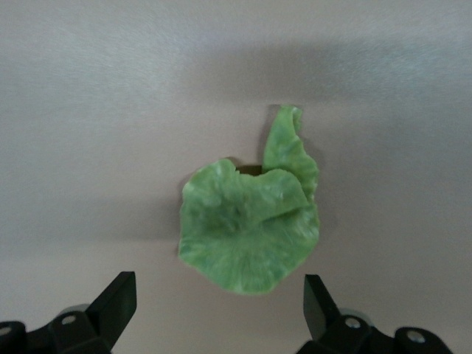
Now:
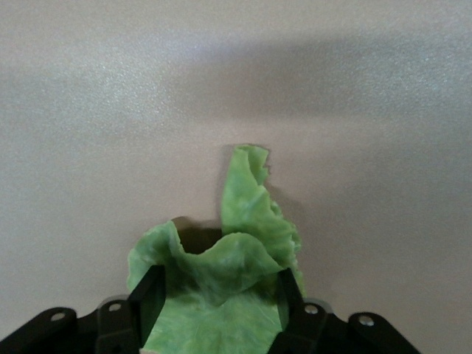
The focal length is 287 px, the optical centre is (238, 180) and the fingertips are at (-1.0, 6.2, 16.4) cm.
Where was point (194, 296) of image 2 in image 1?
[237, 216]
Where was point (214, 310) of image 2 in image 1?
[248, 229]
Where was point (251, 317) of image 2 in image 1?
[273, 239]
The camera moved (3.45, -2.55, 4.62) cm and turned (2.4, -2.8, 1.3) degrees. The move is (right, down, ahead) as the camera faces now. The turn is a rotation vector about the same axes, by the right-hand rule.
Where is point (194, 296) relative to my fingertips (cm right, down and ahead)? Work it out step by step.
Match in image 1: (237, 216)
Lens distortion: small
Without the rotation = (237, 216) rotated by (-2.4, 2.8, -1.3) degrees = (252, 228)
Parallax in y = 228 - 296 = -68 px
Pixels from centre = 228 - 180 = 48 px
Depth = (focal length × move down - pixels from centre × move ahead) / parallax = (287 × (-2.55) - 48 × 4.62) / (-68) = (-731.85 - 221.76) / (-68) = -953.61 / (-68) = 14.0 cm
Right of the camera = (x - centre x) × depth / focal length = (194 - 238) × 14.0 / 287 = -2.1 cm
Down from the camera = (y - centre y) × depth / focal length = (296 - 180) × 14.0 / 287 = 5.7 cm
From the fingertips = (right, down, depth) - fingertips = (-2.1, 5.7, 14.0) - (-1.0, 6.2, 16.4) = (-1.1, -0.5, -2.4) cm
Between the fingers? yes
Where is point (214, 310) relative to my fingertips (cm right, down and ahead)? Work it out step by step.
Match in image 1: (248, 229)
Lens distortion: small
Without the rotation = (248, 229) rotated by (-2.4, 2.8, -1.3) degrees = (263, 241)
Parallax in y = 241 - 310 = -69 px
Pixels from centre = 241 - 180 = 61 px
Depth = (focal length × move down - pixels from centre × move ahead) / parallax = (287 × (-2.55) - 61 × 4.62) / (-69) = (-731.85 - 281.82) / (-69) = -1013.67 / (-69) = 14.7 cm
Right of the camera = (x - centre x) × depth / focal length = (214 - 238) × 14.7 / 287 = -1.2 cm
Down from the camera = (y - centre y) × depth / focal length = (310 - 180) × 14.7 / 287 = 6.7 cm
From the fingertips = (right, down, depth) - fingertips = (-1.2, 6.7, 14.7) - (-1.0, 6.2, 16.4) = (-0.2, 0.5, -1.7) cm
Between the fingers? yes
